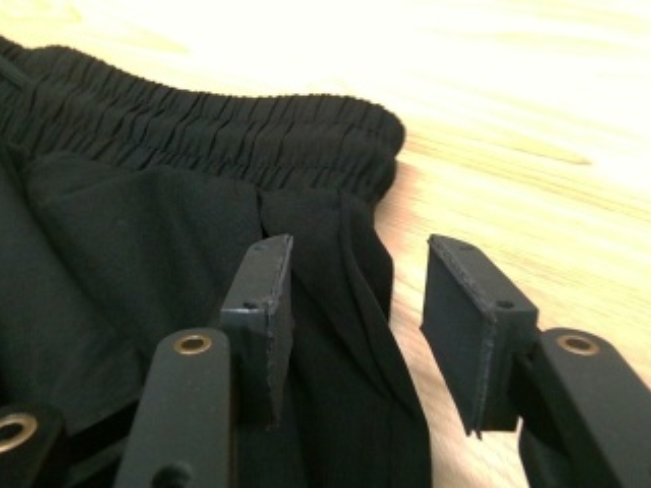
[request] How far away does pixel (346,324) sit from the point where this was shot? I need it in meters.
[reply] 0.253m
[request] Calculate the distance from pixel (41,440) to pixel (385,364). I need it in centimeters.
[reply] 19.5cm
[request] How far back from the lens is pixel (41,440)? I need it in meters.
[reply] 0.067m
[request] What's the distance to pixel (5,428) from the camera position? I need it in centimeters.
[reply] 7.0cm
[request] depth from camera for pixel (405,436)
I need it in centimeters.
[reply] 23.5cm
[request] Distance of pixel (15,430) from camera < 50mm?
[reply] No
